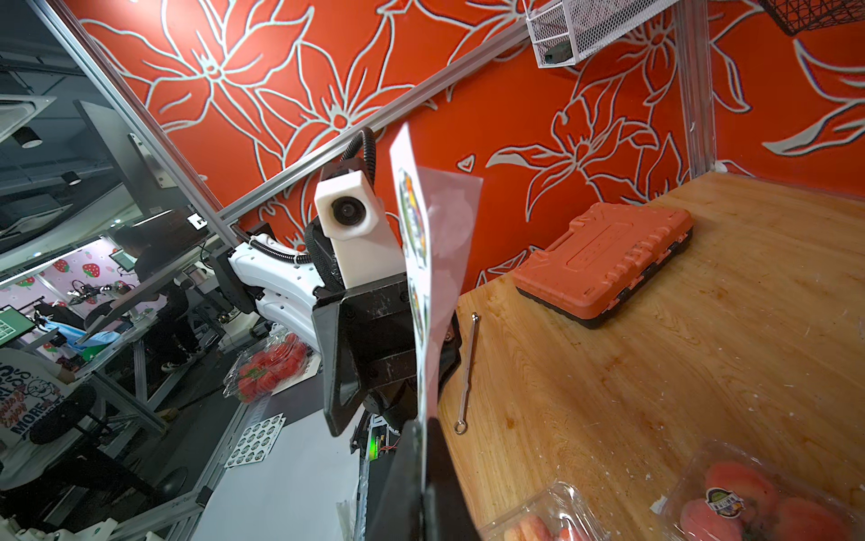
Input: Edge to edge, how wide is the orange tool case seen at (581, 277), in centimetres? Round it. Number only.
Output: 27
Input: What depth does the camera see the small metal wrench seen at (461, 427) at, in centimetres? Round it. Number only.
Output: 47
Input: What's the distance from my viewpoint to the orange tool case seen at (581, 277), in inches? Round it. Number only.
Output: 21
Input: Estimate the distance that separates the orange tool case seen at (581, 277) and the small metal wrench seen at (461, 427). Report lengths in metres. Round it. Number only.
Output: 0.31
